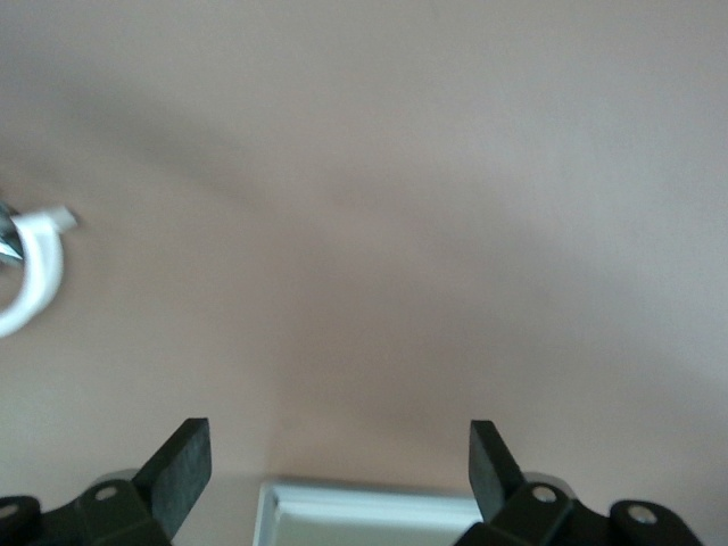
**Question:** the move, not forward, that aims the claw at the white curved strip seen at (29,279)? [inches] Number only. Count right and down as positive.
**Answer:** [-9.7, -1.8]

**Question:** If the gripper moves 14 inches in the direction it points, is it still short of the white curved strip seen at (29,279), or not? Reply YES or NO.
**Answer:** NO

